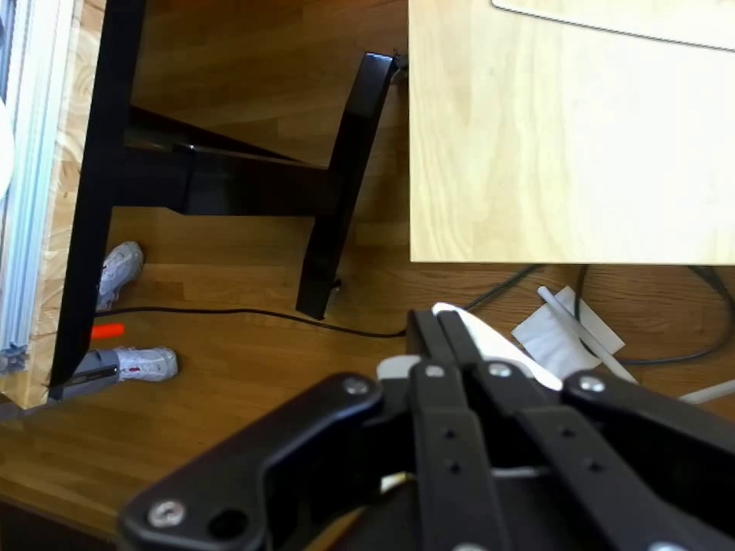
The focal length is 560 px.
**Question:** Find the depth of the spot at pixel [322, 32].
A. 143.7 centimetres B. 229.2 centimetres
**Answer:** A. 143.7 centimetres

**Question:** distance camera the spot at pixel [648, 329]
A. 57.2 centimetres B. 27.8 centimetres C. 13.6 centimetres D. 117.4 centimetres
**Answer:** D. 117.4 centimetres

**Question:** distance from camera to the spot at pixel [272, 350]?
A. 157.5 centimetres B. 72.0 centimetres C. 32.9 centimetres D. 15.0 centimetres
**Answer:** A. 157.5 centimetres

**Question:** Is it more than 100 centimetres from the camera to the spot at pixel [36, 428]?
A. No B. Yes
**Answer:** B. Yes

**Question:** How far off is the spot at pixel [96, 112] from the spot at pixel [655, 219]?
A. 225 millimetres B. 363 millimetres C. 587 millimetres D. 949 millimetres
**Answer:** C. 587 millimetres

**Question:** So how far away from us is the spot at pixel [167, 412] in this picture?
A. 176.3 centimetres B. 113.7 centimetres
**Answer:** A. 176.3 centimetres

